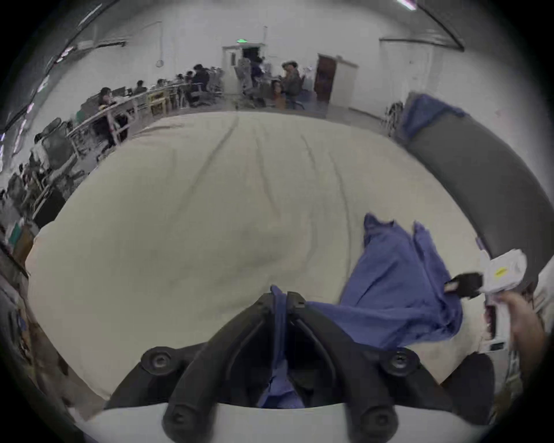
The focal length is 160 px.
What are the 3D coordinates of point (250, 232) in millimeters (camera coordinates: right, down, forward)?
(-52, 21, 318)

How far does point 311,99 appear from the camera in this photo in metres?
4.689

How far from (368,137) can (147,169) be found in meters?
1.271

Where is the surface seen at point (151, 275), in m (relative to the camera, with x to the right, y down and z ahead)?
(-0.228, 0.098, 0.231)

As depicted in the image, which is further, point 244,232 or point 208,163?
point 208,163

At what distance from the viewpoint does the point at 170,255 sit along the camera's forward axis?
26.3 cm

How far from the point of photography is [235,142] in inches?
23.06

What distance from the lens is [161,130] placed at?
2.286 ft

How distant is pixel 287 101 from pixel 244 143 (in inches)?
156.33

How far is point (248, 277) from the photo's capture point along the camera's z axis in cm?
25.9

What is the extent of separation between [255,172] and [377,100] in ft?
27.384

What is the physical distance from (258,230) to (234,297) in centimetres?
13.9

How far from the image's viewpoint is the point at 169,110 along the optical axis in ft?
10.958

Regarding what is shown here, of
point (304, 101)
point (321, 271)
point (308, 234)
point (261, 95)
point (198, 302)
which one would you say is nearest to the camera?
point (198, 302)

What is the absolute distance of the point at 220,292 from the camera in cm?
23.7

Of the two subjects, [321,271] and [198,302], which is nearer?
[198,302]

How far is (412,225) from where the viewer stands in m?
0.390

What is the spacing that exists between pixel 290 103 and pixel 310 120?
3.424m

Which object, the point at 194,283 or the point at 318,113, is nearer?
the point at 194,283

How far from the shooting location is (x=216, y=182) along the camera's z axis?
40.8 centimetres

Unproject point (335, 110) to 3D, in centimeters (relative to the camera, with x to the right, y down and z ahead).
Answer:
(197.6, -380.0, 455.8)

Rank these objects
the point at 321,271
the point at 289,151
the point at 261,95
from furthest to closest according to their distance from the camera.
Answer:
1. the point at 261,95
2. the point at 289,151
3. the point at 321,271

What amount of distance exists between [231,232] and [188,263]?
0.102 meters
